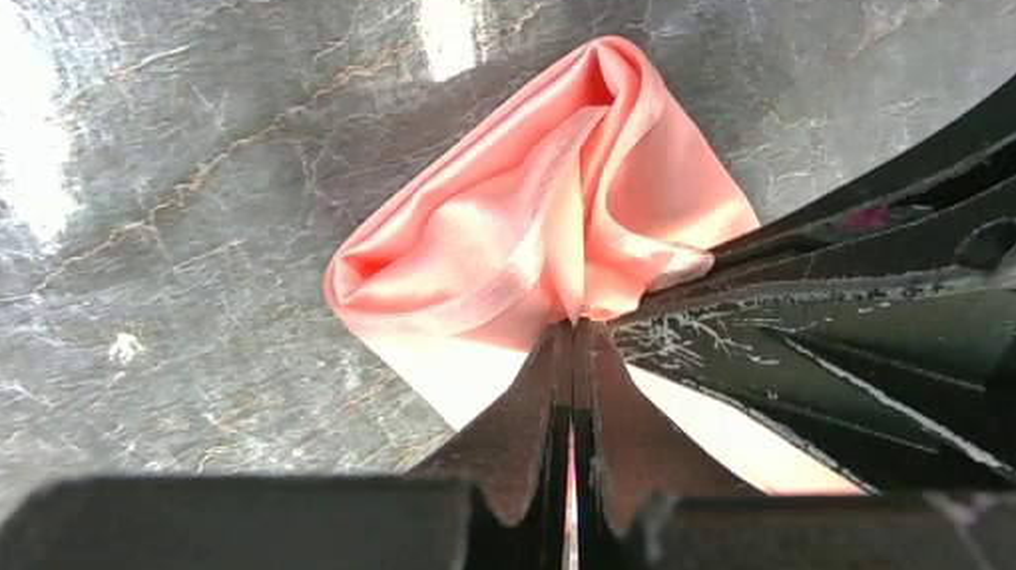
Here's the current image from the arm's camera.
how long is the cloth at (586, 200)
80 millimeters

